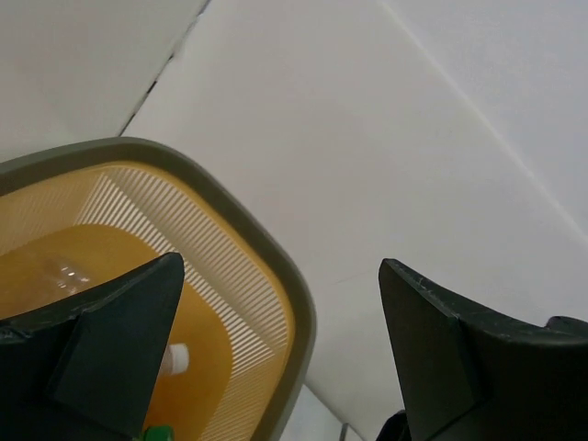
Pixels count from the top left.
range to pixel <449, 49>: 0.470 m.
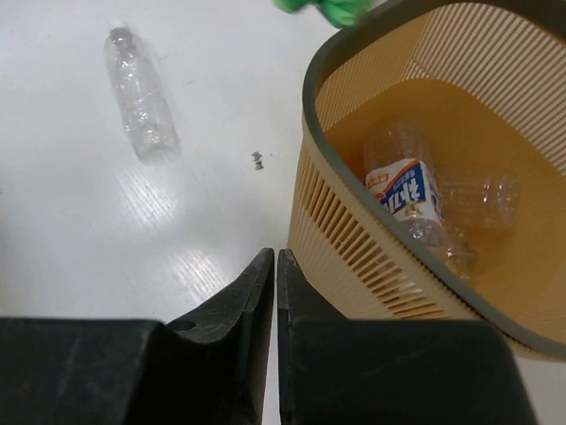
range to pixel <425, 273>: 0.182 m.
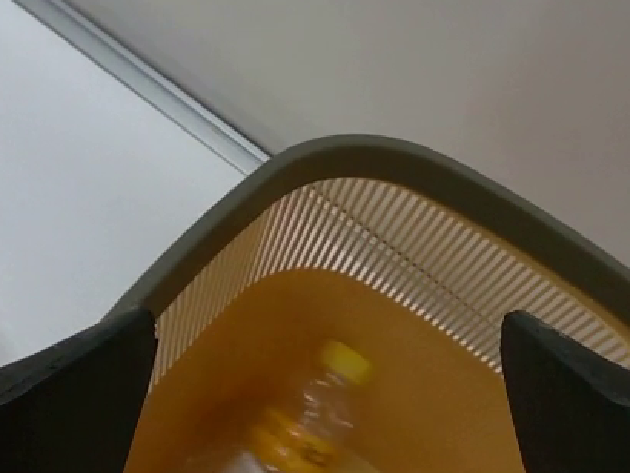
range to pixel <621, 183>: 0.460 m.
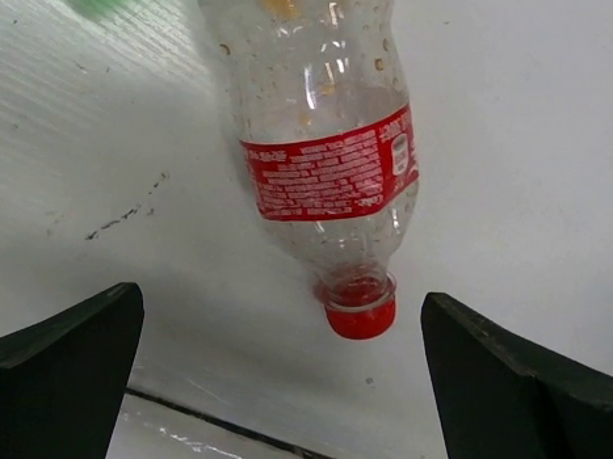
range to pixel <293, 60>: 0.162 m.
